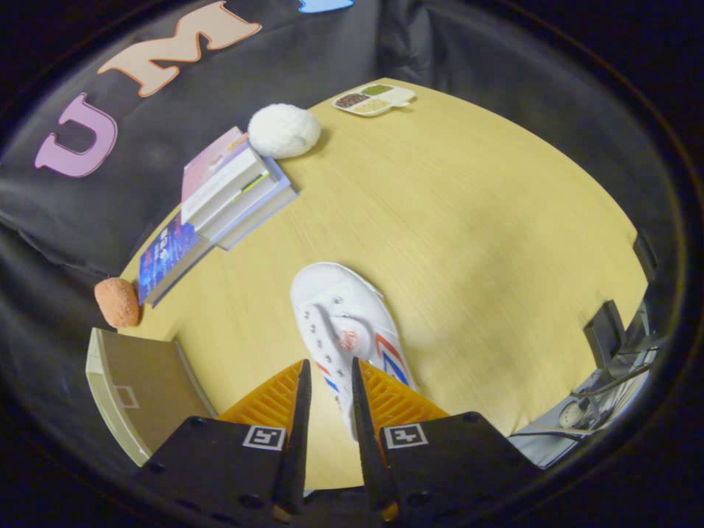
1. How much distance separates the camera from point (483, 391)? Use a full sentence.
Point (483, 391) has a depth from the camera of 18.5 cm.
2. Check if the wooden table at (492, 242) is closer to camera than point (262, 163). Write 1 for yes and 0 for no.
1
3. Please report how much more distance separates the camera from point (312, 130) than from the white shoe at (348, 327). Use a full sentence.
Subtracting the depth of the white shoe at (348, 327) from that of point (312, 130) gives 13.6 cm.
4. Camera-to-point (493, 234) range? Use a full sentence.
The distance from the camera to point (493, 234) is 24.5 cm.
